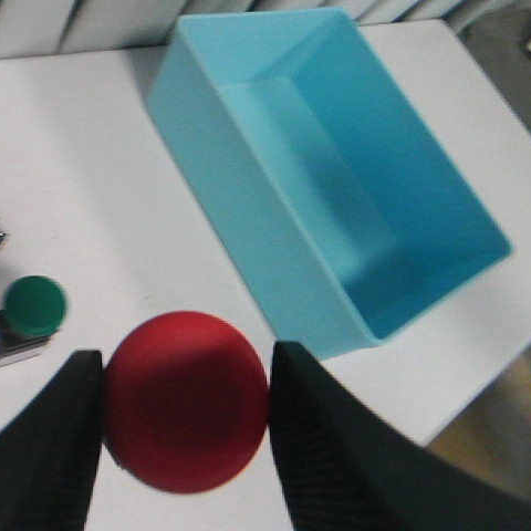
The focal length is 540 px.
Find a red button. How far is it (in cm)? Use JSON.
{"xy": [186, 402], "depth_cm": 11.3}
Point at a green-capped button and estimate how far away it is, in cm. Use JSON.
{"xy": [31, 315], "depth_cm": 32.0}
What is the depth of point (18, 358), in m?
0.366
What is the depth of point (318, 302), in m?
0.425
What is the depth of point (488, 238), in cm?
53.7
